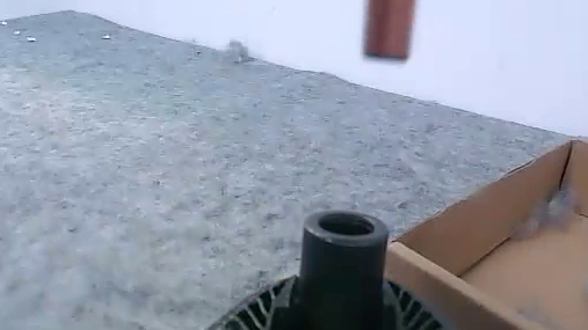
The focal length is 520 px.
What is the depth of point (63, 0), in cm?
53.7
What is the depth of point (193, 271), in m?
0.210
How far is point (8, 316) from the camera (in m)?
0.190
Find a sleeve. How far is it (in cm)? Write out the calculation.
Location: (339, 292)
Edges: (294, 294), (382, 301)
Span in pixels = √((382 − 294)² + (301 − 294)²) = 88 px
True span ≈ 1.9 cm
Depth = focal length × true span / span in pixels = 520 × 1.9 / 88 = 11.2 cm
